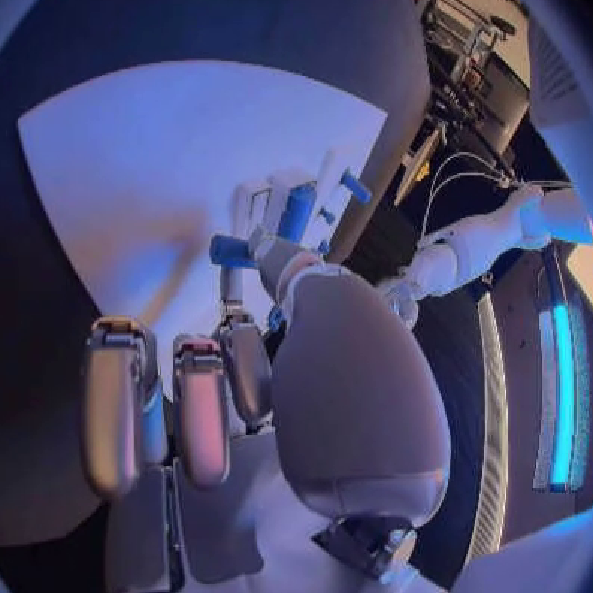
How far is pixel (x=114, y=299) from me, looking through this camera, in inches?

about 3.5 inches

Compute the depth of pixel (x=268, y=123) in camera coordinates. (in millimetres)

about 118 millimetres

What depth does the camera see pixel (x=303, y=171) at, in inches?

about 7.3 inches

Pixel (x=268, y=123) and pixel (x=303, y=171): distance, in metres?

about 0.073 metres

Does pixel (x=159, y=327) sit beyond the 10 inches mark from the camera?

no

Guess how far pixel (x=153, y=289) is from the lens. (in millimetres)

about 115 millimetres

